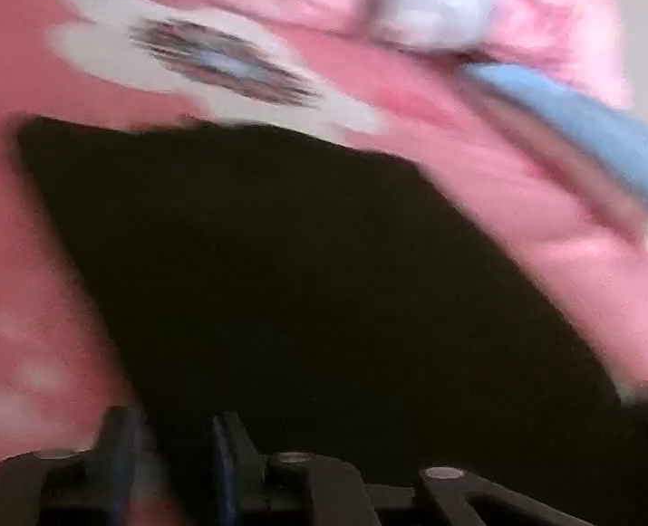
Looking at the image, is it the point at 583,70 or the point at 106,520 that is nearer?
the point at 106,520

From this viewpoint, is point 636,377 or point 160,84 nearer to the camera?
point 636,377

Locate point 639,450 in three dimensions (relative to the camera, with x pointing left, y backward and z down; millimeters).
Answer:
(-134, -256, 75)

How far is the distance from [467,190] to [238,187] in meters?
0.24

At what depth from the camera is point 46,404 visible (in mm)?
160

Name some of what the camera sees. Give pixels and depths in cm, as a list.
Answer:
- black garment [308, 288]: 23.9 cm
- blue folded cloth [615, 160]: 60.0 cm

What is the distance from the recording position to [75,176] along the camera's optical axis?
9.46 inches

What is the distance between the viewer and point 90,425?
16.1 cm

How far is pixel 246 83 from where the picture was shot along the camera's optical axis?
0.45m

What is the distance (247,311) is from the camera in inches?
8.45

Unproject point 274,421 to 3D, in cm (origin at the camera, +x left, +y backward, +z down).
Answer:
(1.3, -18.1, 4.3)

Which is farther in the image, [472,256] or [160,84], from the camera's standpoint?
[160,84]

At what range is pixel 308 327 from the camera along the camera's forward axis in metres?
0.22

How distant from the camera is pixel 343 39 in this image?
0.67 m

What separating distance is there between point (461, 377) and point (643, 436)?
99mm

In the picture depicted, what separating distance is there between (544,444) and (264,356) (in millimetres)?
106

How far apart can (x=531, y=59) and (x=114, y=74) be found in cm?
59.9

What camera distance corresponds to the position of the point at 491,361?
0.26 m
